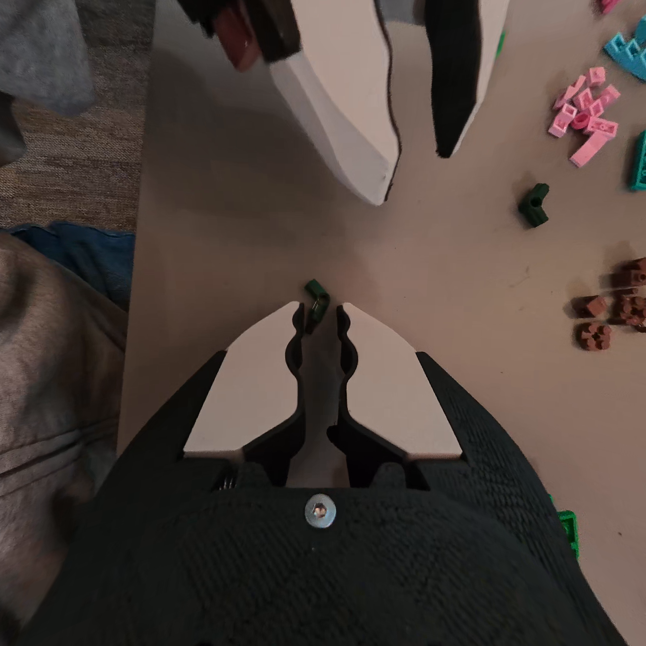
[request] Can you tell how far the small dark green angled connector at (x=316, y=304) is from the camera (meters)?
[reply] about 0.143 meters
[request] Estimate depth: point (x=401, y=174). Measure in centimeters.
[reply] about 15.2 centimeters
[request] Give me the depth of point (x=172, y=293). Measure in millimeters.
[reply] about 147 millimeters
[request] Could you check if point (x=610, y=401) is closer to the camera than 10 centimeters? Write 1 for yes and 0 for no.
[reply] 0
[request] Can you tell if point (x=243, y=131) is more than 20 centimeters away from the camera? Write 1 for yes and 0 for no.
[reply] 0
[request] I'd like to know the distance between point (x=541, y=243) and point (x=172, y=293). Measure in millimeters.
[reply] about 207 millimeters
